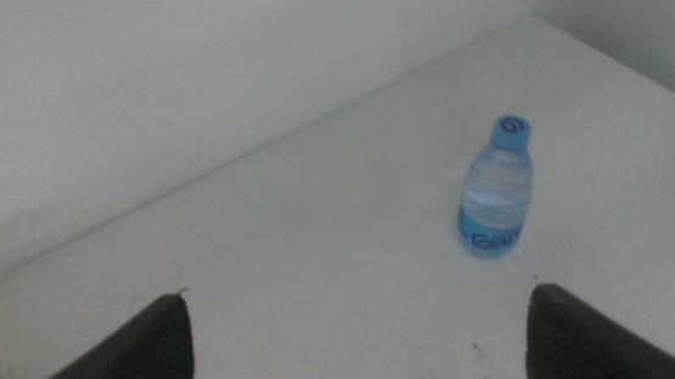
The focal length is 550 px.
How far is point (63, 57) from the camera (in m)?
0.50
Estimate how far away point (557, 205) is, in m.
0.62
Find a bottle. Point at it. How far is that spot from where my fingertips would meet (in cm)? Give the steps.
Where the fingertips would meet: pixel (363, 324), depth ~ 11.9 cm
Bottle: pixel (499, 181), depth ~ 48.9 cm
Forward = object depth - fingertip depth = 48.9 - 11.9 = 37.0 cm
Right of the fingertips ~ 13.2 cm
Down from the fingertips ~ -3.8 cm
Total distance = sqrt(forward**2 + right**2 + down**2) = sqrt(37.0**2 + 13.2**2 + (-3.8)**2) = 39.5 cm
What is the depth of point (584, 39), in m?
1.00
